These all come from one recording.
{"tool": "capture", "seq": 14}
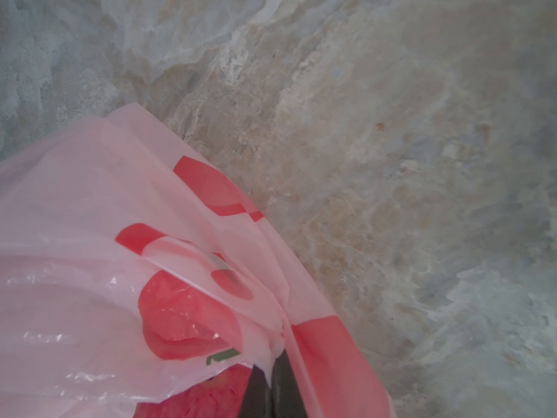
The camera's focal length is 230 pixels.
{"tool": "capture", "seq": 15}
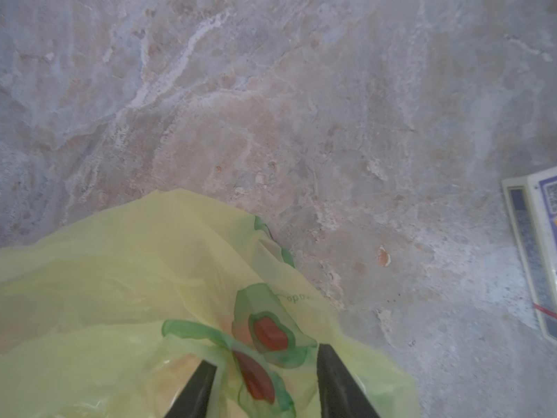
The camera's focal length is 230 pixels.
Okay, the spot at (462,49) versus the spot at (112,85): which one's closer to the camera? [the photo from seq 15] The spot at (462,49).
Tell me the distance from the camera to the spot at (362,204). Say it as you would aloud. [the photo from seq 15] Fifteen centimetres.
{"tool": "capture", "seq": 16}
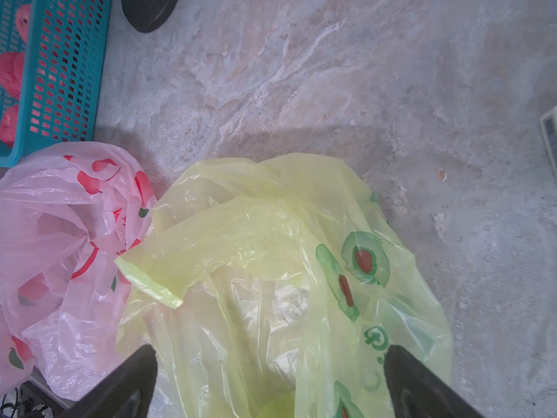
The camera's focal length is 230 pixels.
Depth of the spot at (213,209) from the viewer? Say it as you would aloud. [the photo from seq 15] Seventeen centimetres.
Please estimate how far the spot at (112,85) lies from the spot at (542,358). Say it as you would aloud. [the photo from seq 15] Thirty-three centimetres.
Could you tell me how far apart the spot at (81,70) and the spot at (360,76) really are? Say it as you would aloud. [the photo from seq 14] Twenty centimetres.
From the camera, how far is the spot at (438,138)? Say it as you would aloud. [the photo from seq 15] Fourteen centimetres.
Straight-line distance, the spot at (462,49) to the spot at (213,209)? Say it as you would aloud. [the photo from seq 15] Eighteen centimetres.
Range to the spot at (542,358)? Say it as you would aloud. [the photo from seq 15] Fourteen centimetres.
